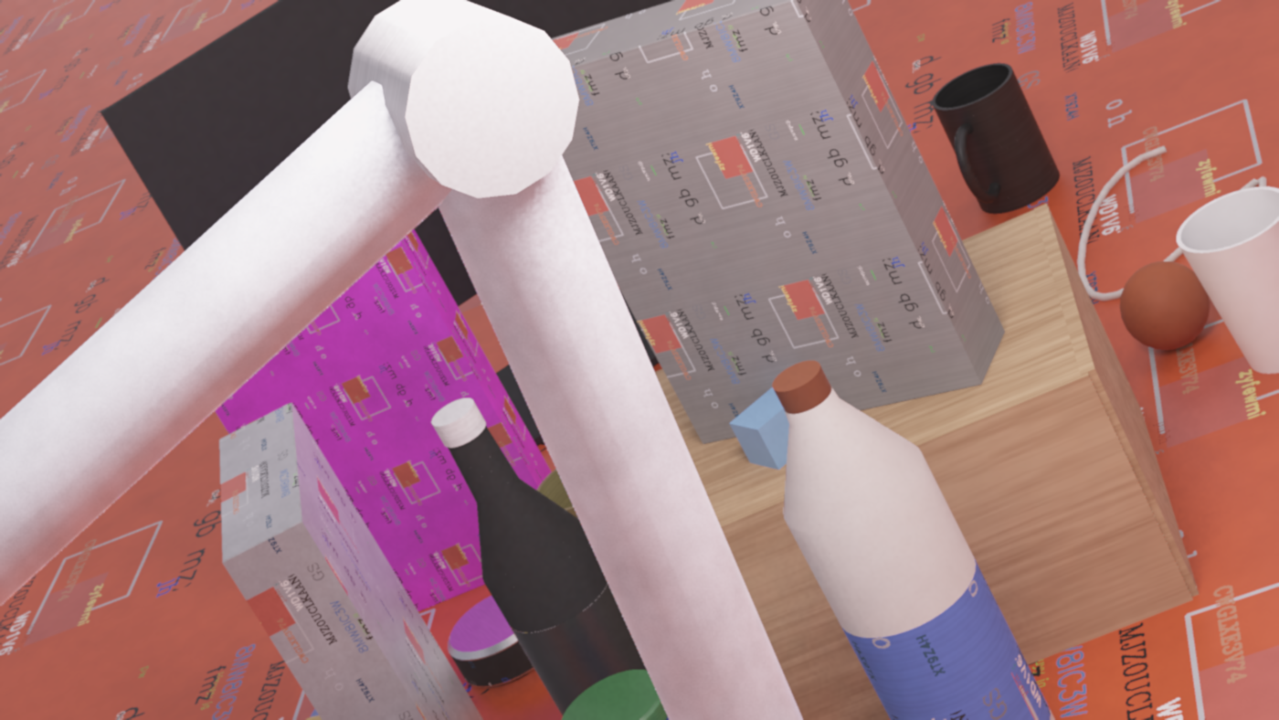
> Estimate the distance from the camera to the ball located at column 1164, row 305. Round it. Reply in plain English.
Around 2.1 m.
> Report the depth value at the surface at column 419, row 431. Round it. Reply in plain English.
2.2 m.
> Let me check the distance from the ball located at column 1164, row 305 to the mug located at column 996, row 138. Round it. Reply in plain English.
Around 0.4 m.
